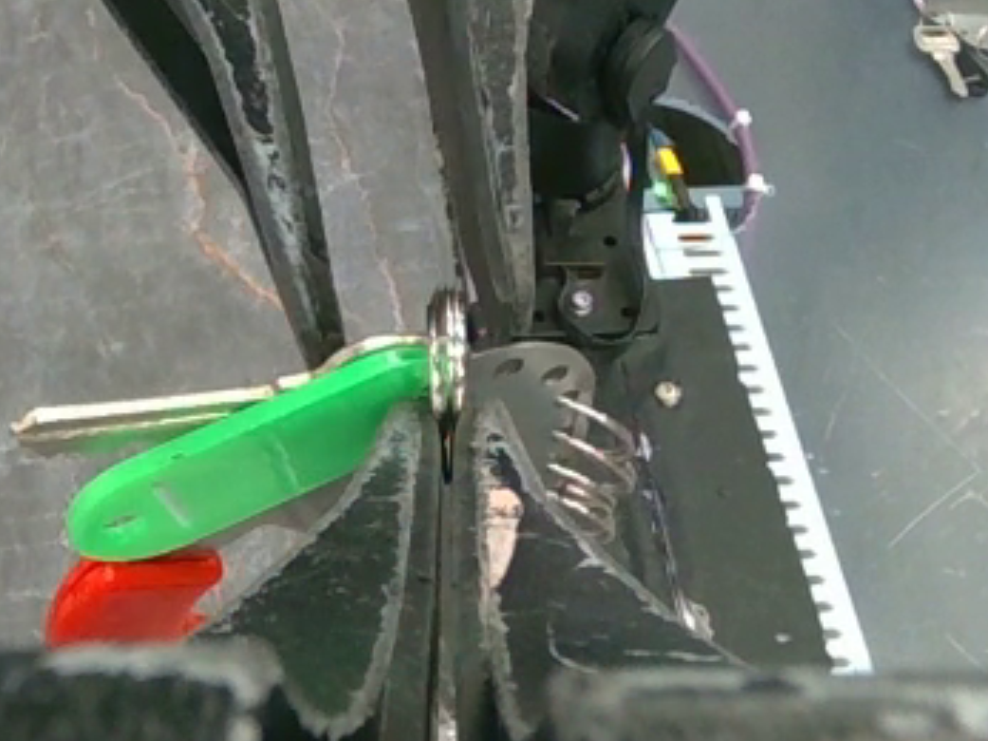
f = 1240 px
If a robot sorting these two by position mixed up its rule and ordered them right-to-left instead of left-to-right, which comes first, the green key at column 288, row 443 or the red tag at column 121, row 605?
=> the green key
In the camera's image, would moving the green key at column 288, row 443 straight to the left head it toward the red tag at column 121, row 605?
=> yes
